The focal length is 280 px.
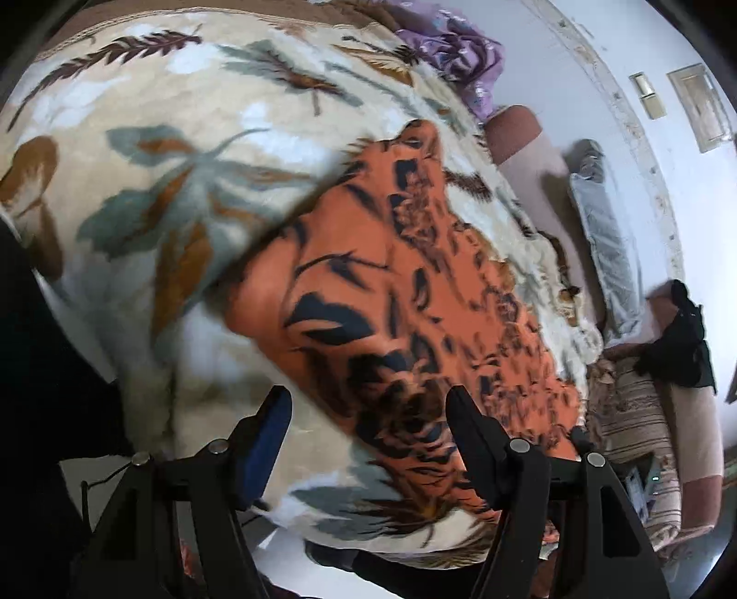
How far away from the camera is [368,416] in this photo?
0.392 ft

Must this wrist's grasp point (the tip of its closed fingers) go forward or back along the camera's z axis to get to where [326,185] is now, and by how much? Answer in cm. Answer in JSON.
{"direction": "forward", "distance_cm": 3.6}

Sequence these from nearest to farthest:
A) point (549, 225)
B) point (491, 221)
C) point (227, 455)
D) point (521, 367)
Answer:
point (227, 455) → point (521, 367) → point (491, 221) → point (549, 225)

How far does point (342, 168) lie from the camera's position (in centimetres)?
18.5

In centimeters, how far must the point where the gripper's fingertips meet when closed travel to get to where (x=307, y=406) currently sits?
3.4

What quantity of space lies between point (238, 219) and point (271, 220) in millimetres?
18

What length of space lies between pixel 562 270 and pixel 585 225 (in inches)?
5.92

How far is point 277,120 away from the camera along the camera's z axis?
0.16 m

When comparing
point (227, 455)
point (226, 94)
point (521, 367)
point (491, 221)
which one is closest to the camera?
point (227, 455)

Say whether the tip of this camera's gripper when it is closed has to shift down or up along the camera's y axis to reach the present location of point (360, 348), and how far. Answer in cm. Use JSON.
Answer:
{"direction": "up", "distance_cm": 2.3}

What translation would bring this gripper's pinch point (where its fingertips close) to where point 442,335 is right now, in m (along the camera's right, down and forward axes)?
(0.040, -0.024, 0.021)

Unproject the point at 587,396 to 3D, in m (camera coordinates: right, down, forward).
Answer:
(0.611, 0.226, 0.597)

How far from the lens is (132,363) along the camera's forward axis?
0.09 meters

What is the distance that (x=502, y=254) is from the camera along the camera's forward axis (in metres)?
0.39

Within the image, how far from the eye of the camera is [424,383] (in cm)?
11.5

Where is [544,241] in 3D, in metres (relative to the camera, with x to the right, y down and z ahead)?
(0.456, -0.191, 0.621)

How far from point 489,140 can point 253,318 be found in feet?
2.37

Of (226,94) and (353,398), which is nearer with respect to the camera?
(353,398)

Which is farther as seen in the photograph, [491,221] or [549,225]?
[549,225]

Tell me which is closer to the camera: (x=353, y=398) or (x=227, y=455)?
(x=227, y=455)

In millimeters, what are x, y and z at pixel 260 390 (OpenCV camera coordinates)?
(-52, 36, 125)

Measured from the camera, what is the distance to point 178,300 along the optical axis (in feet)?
0.34

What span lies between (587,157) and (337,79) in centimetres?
82.3

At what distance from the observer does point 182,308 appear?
0.10m

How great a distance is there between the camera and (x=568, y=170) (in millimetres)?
561

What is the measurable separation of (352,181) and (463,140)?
0.49 m

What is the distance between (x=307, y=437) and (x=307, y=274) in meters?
0.08
